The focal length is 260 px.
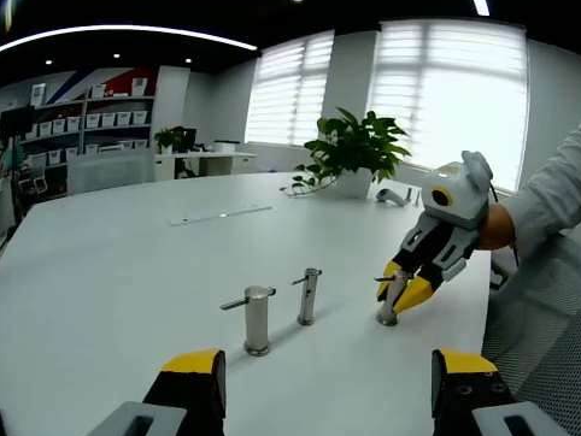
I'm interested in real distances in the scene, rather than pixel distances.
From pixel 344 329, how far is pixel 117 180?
42.87 inches

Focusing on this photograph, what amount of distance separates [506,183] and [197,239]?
7.969ft

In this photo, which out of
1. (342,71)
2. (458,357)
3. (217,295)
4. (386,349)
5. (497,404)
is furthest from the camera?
(342,71)

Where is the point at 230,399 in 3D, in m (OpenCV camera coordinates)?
(-0.051, 0.135, 0.154)

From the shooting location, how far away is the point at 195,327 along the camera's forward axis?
9.09 inches

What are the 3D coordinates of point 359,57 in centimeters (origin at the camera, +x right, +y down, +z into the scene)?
(75.1, -196.5, 254.2)

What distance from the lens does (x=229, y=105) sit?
457.0 centimetres

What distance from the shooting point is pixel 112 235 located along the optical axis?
426 mm

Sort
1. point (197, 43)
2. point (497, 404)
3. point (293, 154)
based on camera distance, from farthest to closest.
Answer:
point (197, 43)
point (293, 154)
point (497, 404)

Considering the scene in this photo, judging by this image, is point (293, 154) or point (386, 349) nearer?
point (386, 349)

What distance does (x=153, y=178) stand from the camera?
102.3 centimetres

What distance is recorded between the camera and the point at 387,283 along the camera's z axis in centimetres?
25.6

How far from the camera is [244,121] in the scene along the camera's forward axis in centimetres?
426.6

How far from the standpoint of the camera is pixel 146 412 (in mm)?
48

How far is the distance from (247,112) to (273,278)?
4.368 meters

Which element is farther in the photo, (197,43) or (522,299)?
(197,43)

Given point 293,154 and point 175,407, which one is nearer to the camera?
point 175,407

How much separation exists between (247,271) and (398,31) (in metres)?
3.152

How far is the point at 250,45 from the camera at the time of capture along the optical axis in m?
3.559

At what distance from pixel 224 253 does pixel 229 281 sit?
0.087 meters

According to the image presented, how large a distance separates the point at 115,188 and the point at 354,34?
10.266 feet

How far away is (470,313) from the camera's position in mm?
269

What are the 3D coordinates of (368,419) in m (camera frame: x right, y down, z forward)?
(0.053, 0.150, 0.139)
